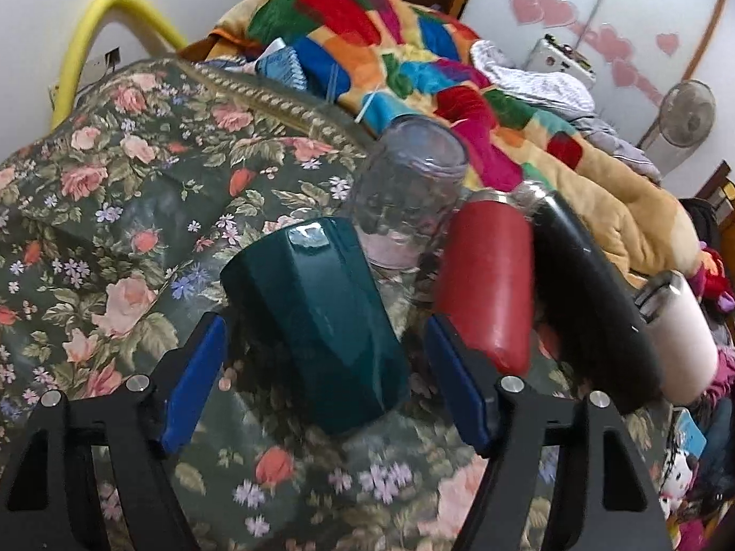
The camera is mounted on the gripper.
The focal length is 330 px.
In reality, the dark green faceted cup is 0.053m wide.
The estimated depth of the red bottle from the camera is 0.154m.
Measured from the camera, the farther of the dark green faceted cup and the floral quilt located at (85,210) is the floral quilt.
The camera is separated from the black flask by 0.168m.
